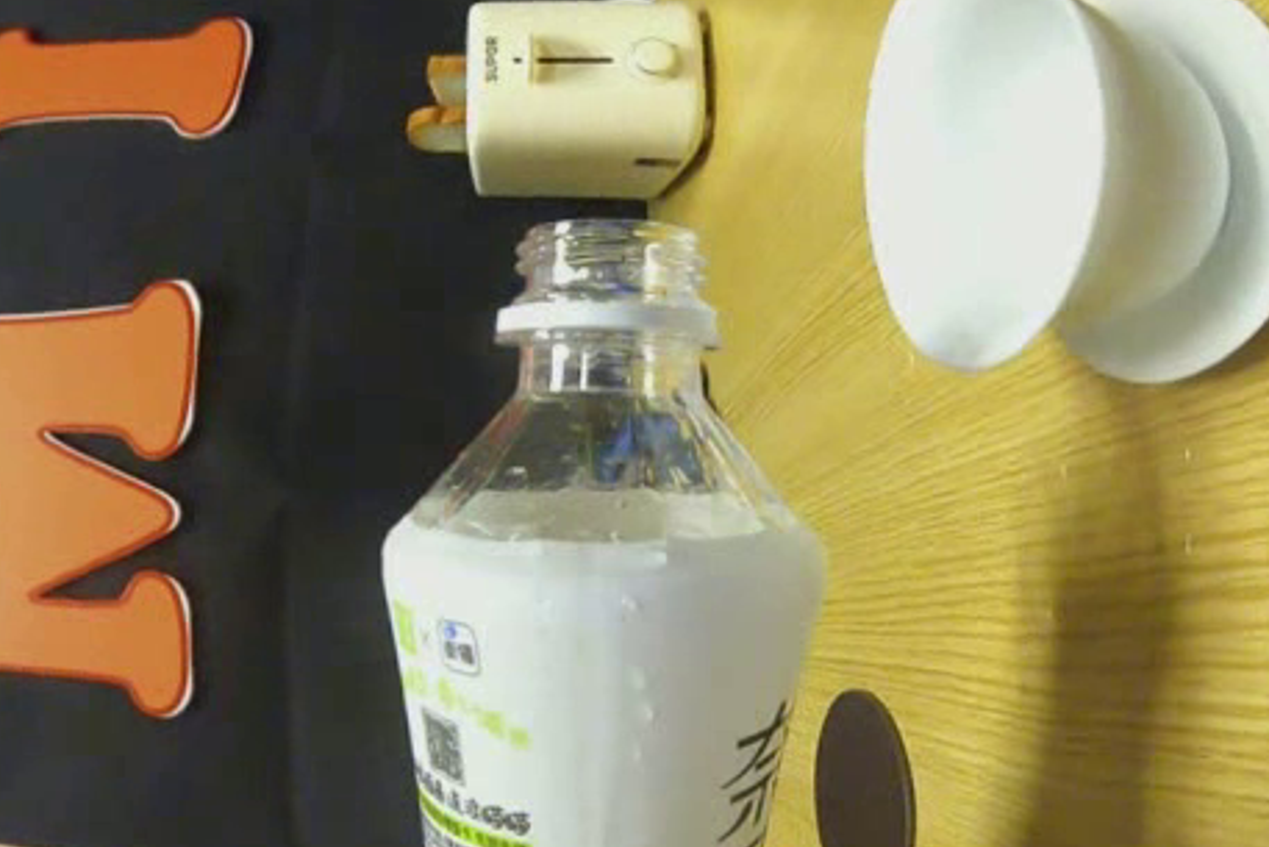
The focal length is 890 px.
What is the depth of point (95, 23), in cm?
59.3
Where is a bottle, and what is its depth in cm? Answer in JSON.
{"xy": [595, 562], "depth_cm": 8.9}
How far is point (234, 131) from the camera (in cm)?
61.3
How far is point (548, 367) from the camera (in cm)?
10.9
